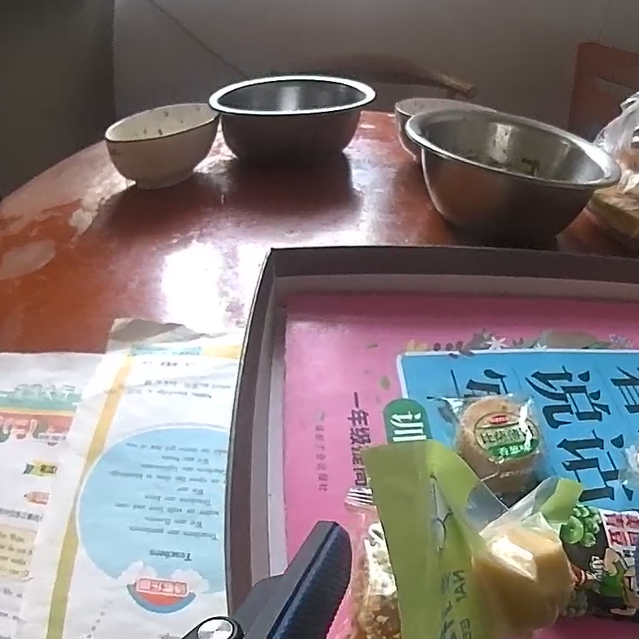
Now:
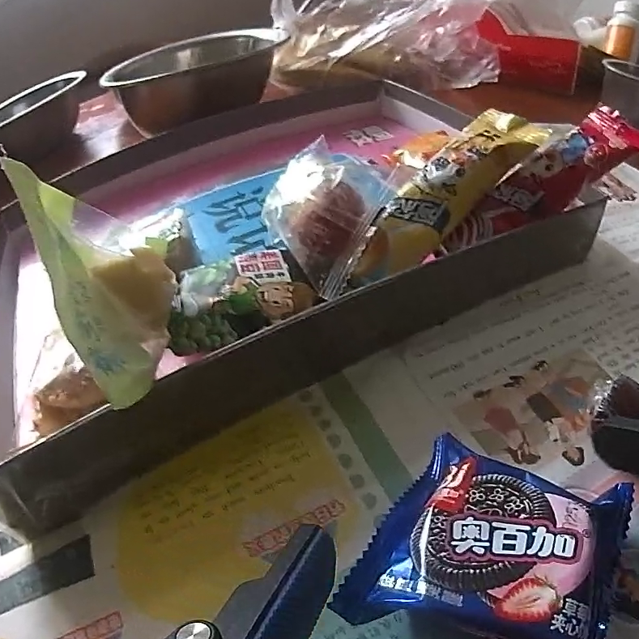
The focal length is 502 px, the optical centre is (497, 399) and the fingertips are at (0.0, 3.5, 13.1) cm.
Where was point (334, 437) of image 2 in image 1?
out of view
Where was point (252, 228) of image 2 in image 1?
[584, 436]
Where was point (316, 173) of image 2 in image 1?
out of view
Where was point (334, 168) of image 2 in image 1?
out of view
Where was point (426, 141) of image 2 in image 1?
out of view
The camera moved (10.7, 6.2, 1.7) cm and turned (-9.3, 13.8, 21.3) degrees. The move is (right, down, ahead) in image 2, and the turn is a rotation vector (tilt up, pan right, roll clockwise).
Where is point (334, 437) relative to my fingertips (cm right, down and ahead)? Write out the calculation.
Same point in image 1: out of view, so can't triangulate
Depth by eye ≈ 16.9 cm
Right of the camera ≈ -5.7 cm
Down from the camera ≈ 1.3 cm
Offset = (right, down, depth) − fingertips = (-5.7, 1.3, 16.9) − (0.0, 3.5, 13.1) = (-5.7, -2.2, 3.8) cm
Between the fingers? no
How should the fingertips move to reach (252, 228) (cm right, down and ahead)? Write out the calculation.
Same point in image 1: (584, 436)
Lens distortion: too large to triangulate
Depth by eye ≈ 22.5 cm
Right of the camera ≈ -12.6 cm
Down from the camera ≈ -8.8 cm
Offset = (right, down, depth) − fingertips = (-12.6, -8.8, 22.5) − (0.0, 3.5, 13.1) = (-12.6, -12.3, 9.4) cm
Between the fingers? no
